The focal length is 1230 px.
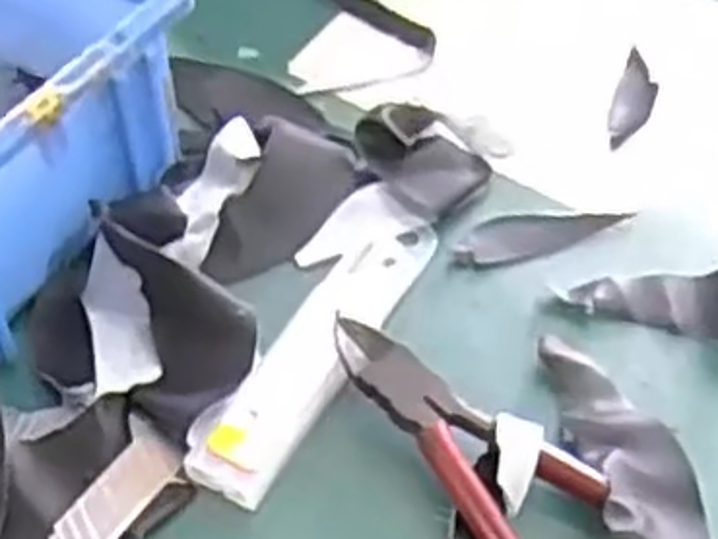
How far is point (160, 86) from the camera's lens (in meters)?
0.41

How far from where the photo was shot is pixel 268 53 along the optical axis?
0.50 m

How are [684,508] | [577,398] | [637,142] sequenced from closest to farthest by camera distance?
[684,508]
[577,398]
[637,142]

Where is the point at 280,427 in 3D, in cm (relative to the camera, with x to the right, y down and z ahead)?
(-2.4, 4.8, 37.2)

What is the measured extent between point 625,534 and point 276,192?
0.567 ft

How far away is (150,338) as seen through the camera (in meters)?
0.41

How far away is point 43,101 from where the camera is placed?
368 mm

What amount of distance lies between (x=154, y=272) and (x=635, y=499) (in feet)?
0.56

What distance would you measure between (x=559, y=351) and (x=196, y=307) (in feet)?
0.39

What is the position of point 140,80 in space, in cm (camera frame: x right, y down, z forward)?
(-7.1, -6.1, 40.2)

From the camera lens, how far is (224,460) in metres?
0.36

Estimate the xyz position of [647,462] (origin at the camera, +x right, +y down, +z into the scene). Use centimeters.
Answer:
(8.5, 5.7, 36.3)

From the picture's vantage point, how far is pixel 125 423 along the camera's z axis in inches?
14.95

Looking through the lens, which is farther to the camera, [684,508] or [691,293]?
[691,293]

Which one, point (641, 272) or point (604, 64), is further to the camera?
point (604, 64)

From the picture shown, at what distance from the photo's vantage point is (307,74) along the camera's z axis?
495 millimetres

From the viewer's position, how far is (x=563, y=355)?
39.7cm

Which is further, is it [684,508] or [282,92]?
[282,92]

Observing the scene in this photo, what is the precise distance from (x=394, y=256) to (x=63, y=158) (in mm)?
117

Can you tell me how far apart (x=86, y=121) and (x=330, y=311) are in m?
0.10

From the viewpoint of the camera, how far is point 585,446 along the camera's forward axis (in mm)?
372

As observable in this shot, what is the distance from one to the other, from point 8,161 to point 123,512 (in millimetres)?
110

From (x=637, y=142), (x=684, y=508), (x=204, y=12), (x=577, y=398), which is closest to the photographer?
(x=684, y=508)
